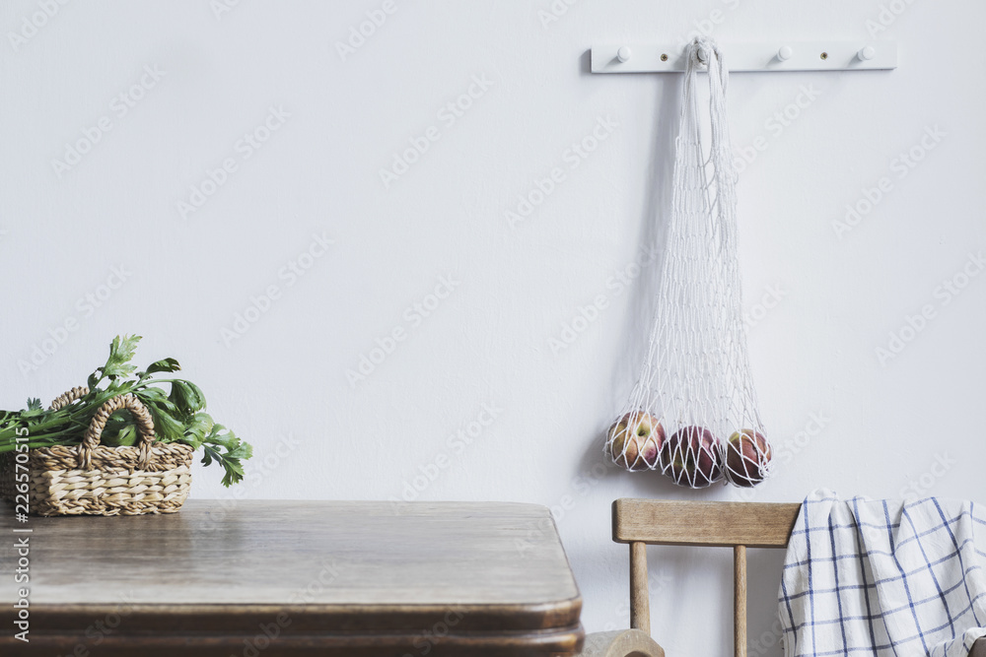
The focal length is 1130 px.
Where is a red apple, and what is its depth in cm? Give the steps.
Pixel: (692, 457)
Endpoints: (669, 437), (717, 481)
Size in pixels = √((717 - 669)² + (481 - 437)²) = 65 px
True size ≈ 7.6 cm
Depth = focal length × true size / size in pixels = 1130 × 7.6 / 65 = 132.1 cm
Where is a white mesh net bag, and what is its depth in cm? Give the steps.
Pixel: (696, 318)
Endpoints: (692, 484), (708, 42)
Size in pixels = √((708 - 692)² + (484 - 42)²) = 442 px
True size ≈ 53.4 cm
Depth = focal length × true size / size in pixels = 1130 × 53.4 / 442 = 136.5 cm
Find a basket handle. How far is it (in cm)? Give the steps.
Pixel: (102, 425)
Endpoints: (79, 449), (150, 414)
Size in pixels = √((150 - 79)² + (449 - 414)²) = 79 px
True size ≈ 8.1 cm
Depth = focal length × true size / size in pixels = 1130 × 8.1 / 79 = 115.9 cm
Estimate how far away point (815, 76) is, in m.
1.401
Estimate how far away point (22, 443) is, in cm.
114.9
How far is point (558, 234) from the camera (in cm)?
141.0
